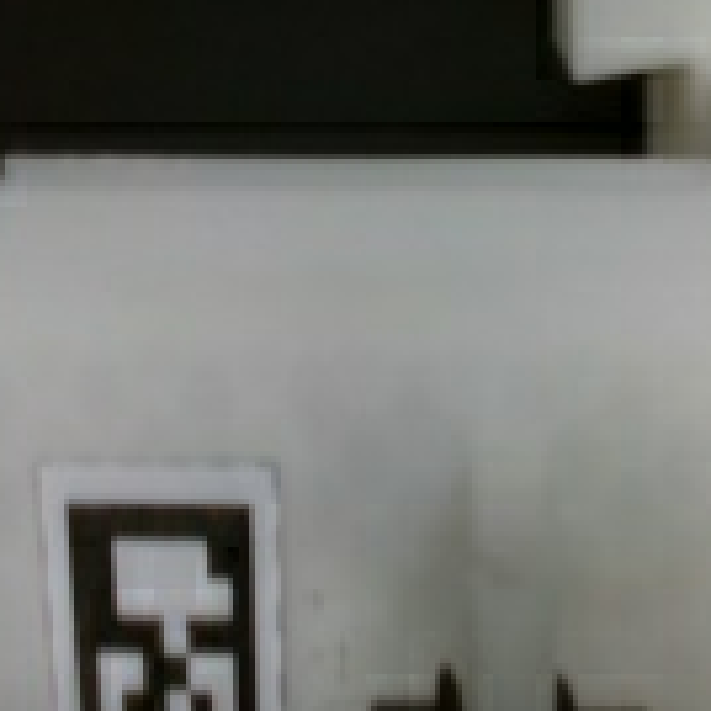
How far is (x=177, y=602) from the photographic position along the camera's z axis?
0.087m

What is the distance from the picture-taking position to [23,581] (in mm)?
89

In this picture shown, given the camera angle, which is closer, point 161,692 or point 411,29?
point 161,692

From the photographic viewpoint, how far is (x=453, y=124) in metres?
0.138

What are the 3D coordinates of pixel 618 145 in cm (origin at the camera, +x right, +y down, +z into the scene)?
(4.4, -2.0, 13.5)

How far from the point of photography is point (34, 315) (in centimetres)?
8.5

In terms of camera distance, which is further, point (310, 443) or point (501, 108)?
point (501, 108)

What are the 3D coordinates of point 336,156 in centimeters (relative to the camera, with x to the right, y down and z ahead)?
(-0.3, -1.9, 14.2)

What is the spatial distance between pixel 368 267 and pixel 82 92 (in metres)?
0.082

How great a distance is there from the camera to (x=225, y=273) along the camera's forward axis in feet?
0.266

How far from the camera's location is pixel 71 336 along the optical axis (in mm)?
85

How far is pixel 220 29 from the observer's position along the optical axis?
0.459ft

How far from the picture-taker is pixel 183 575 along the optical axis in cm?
8.7

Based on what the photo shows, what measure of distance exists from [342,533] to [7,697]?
3.6cm

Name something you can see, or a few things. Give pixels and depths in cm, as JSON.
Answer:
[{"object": "box wall", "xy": [496, 379], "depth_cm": 7.9}]

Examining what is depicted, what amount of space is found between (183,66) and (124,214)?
0.208ft
